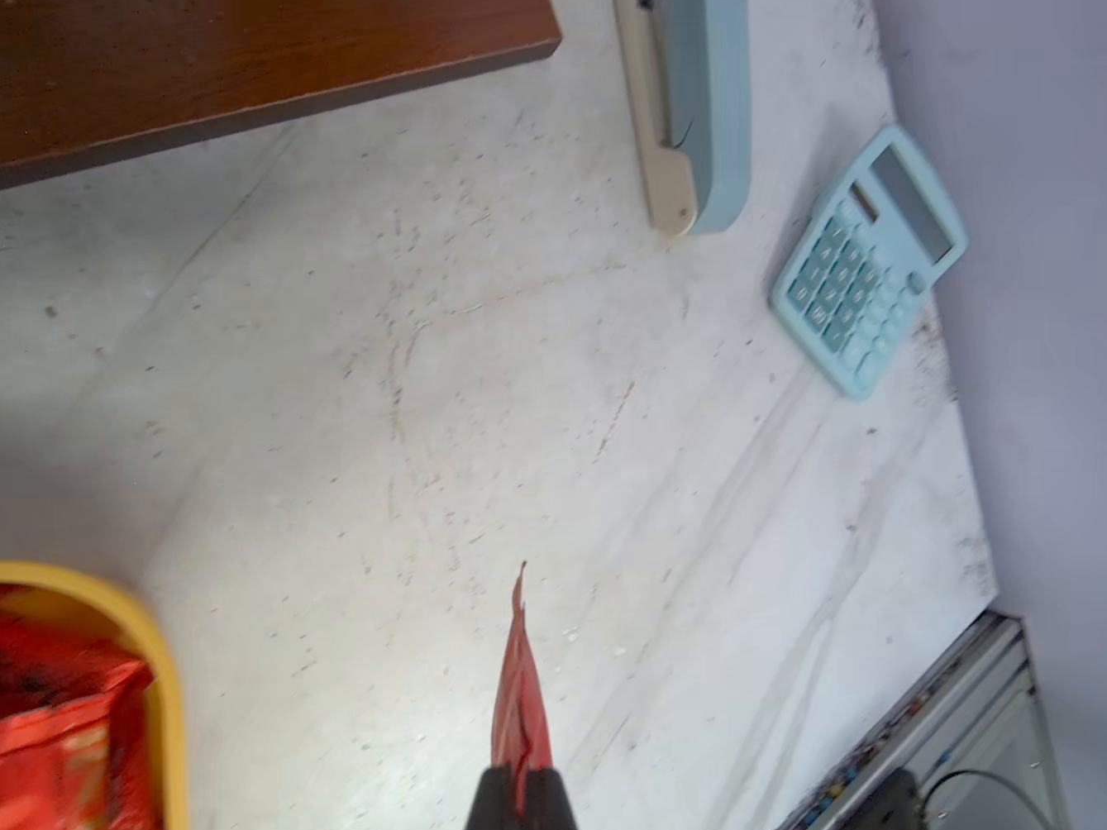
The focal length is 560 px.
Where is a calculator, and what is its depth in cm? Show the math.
Pixel: (885, 235)
Endpoints: (808, 352), (930, 165)
Apparent size = sqrt((930 - 808)^2 + (352 - 165)^2) = 223 px
True size ≈ 15.6 cm
Distance from the camera = focal length * true size / apparent size = 560 * 15.6 / 223 = 39.2 cm
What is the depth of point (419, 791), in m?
0.287
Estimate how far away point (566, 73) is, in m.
0.319
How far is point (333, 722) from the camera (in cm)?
26.8
